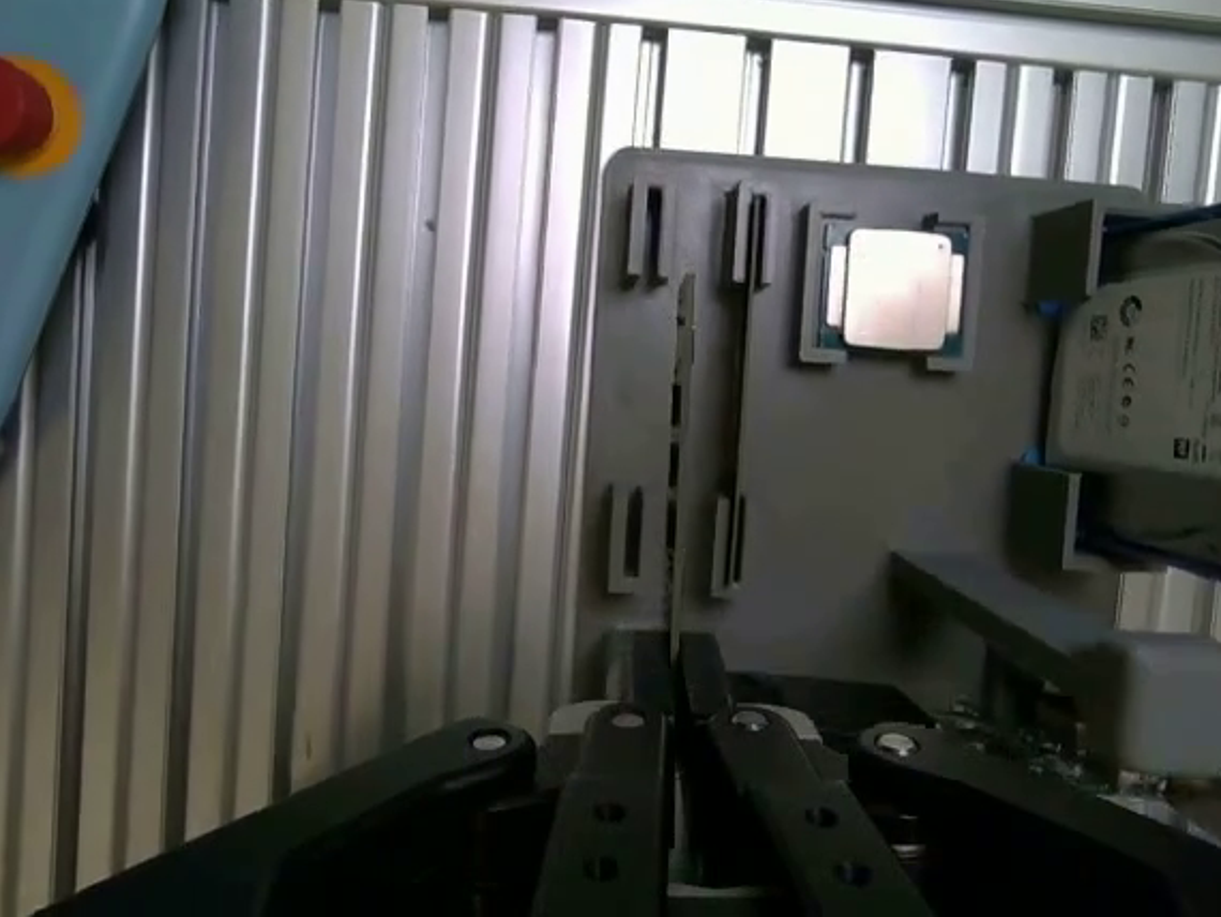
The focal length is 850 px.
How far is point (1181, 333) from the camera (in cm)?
25.0
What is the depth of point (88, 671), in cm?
31.1
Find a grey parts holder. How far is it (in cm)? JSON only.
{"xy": [782, 468], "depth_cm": 31.4}
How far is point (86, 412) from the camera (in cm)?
31.0
